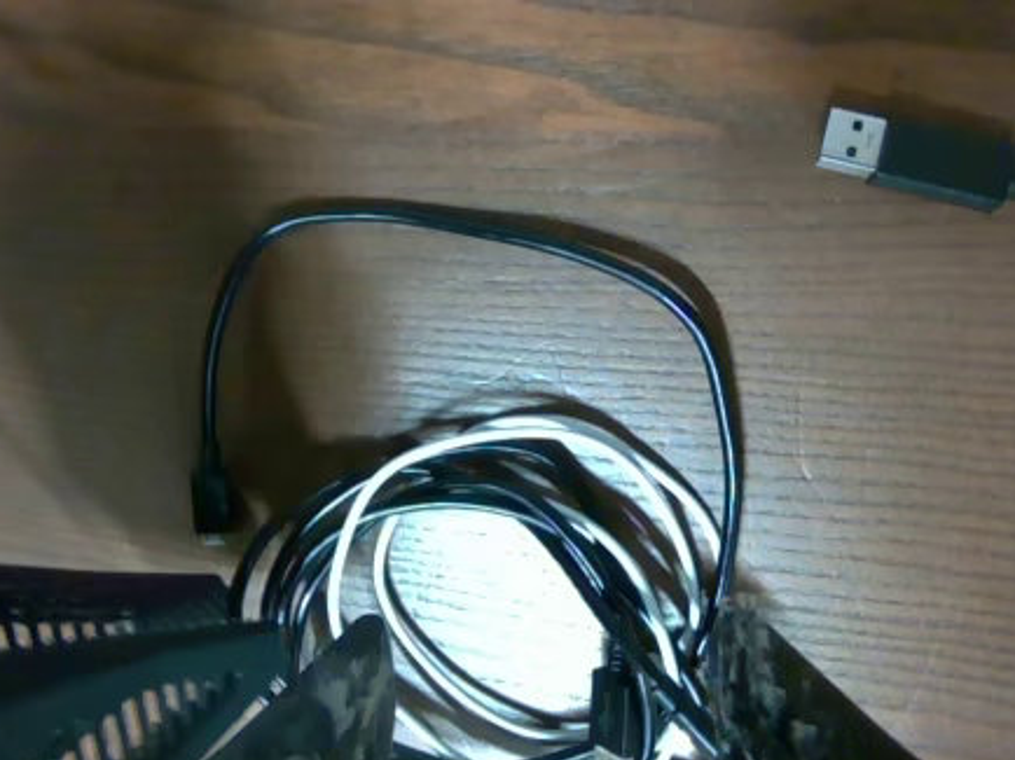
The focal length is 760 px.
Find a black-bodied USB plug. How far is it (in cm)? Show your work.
Position in the image: (941, 162)
Endpoints: (825, 139), (1013, 176)
Size in the image = √((1013 − 825)² + (176 − 139)²) = 192 px
True size ≈ 4.0 cm
Depth = focal length × true size ÷ size in the image = 760 × 4.0 ÷ 192 = 15.8 cm
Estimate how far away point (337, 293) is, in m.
0.205
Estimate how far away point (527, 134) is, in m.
0.183
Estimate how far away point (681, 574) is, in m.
0.207
